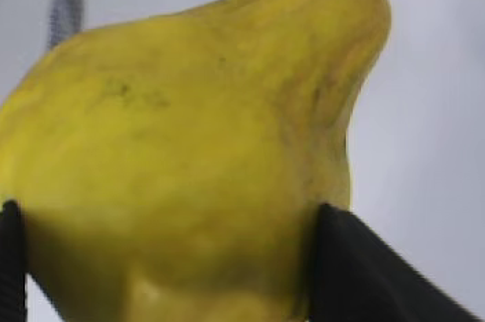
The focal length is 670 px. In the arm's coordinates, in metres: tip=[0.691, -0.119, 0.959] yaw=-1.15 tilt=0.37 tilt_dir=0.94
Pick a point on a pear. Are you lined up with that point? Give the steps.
Pear: pixel (183, 167)
Going straight down, the gripper lands at: (167, 255)
Error right in the picture ~ 0.005 m
Error up in the picture ~ 0.019 m
Picture right, in the arm's axes = (cos(yaw), sin(yaw)) = (cos(-1.15), sin(-1.15)) = (0.408, -0.913)
Picture up, in the arm's axes = (-sin(yaw), cos(yaw)) = (0.913, 0.408)
Move = error right * picture right + error up * picture up = 0.005 * (0.408, -0.913) + 0.019 * (0.913, 0.408) = (0.019, 0.003) m
Goal = tip + move = (0.691, -0.119) + (0.019, 0.003) = (0.710, -0.116) m
Length of the move = sqrt(0.019**2 + 0.003**2) = 0.019 m
Lined up (within 0.02 m)? 0.019 < 0.02, so yes
